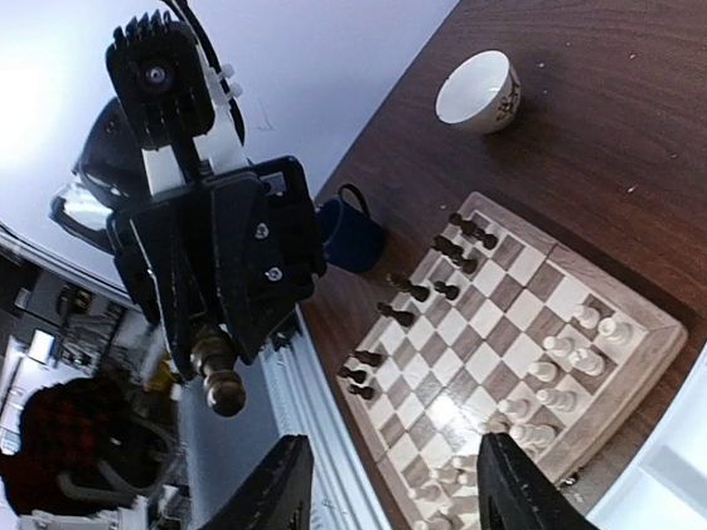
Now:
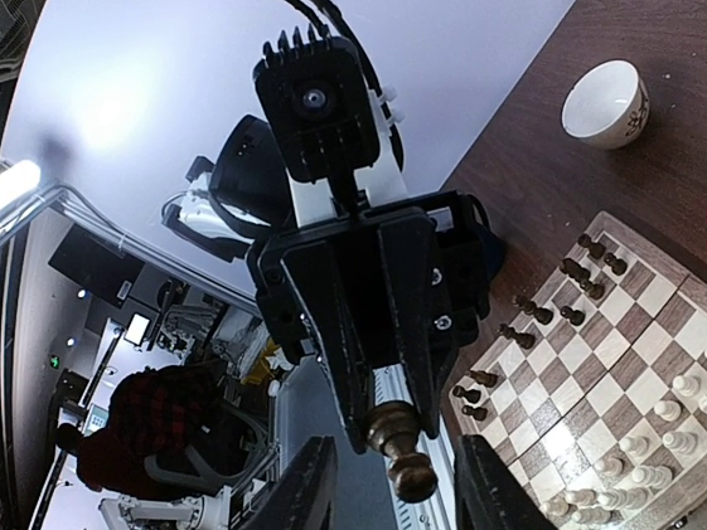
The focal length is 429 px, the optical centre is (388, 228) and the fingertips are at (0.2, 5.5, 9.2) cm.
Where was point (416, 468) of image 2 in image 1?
[225, 381]
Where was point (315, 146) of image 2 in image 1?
[157, 117]
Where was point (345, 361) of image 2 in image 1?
[173, 298]
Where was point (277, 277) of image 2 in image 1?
[130, 238]
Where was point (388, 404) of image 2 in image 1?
[208, 332]
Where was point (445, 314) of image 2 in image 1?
[275, 266]
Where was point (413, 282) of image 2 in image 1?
[235, 231]
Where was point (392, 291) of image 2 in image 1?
[216, 239]
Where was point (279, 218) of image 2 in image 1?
[138, 190]
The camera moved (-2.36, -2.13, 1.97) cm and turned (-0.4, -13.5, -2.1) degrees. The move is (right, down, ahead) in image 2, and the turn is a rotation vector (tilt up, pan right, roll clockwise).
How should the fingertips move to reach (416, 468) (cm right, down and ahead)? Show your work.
Same point in image 1: (225, 381)
Lens distortion: too large to triangulate
Depth ≈ 9.3 cm
Right of the camera ≈ 0.7 cm
Down from the camera ≈ 5.8 cm
Offset = (right, down, depth) − fingertips = (0.7, 5.8, 9.3) − (0.2, 5.5, 9.2) = (0.5, 0.3, 0.1) cm
Between the fingers? yes
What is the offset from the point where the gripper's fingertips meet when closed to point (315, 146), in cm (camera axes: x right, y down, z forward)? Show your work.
Same point in image 1: (157, 117)
Lens distortion: too large to triangulate
Depth ≈ 15.1 cm
Right of the camera = (x − centre x) × depth ÷ focal length = (315 − 388) × 15.1 ÷ 429 = -2.6 cm
Down from the camera = (y − centre y) × depth ÷ focal length = (146 − 228) × 15.1 ÷ 429 = -2.9 cm
Offset = (right, down, depth) − fingertips = (-2.6, -2.9, 15.1) − (0.2, 5.5, 9.2) = (-2.8, -8.4, 5.9) cm
Between the fingers? no
